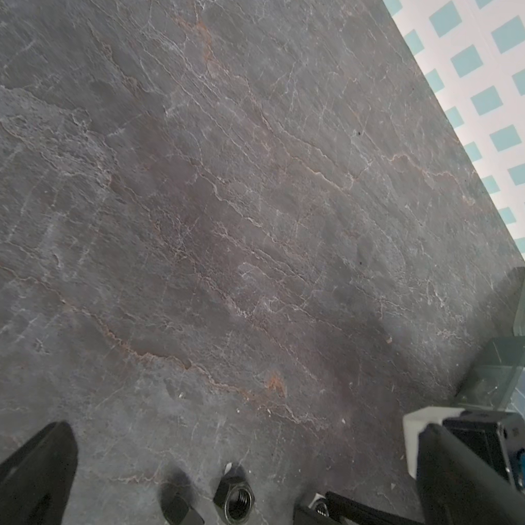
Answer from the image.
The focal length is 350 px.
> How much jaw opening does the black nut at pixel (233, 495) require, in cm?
Just about 2.2 cm.
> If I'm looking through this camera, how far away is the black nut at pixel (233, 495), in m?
Roughly 0.208 m from the viewpoint.
